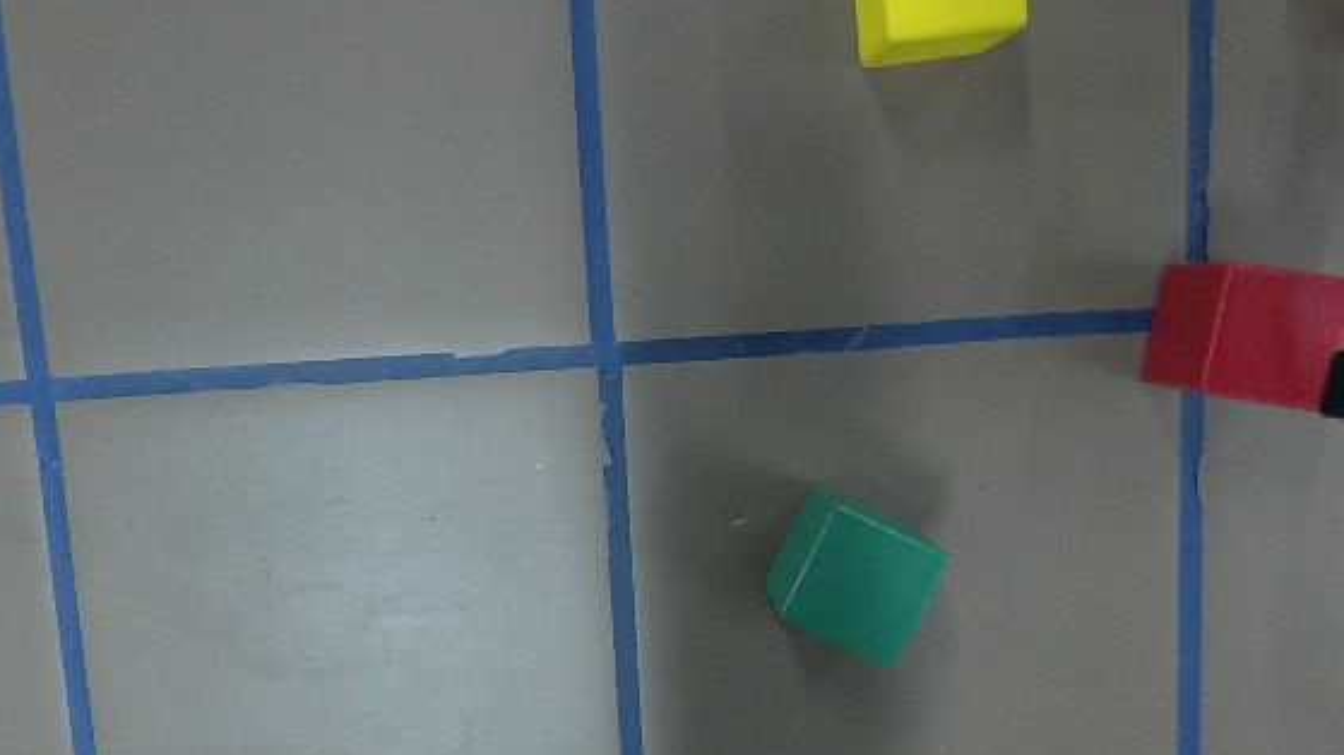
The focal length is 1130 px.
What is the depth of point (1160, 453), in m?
0.465
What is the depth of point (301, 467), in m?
0.475
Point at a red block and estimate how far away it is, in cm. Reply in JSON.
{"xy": [1239, 330], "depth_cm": 41.2}
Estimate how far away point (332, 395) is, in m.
0.469
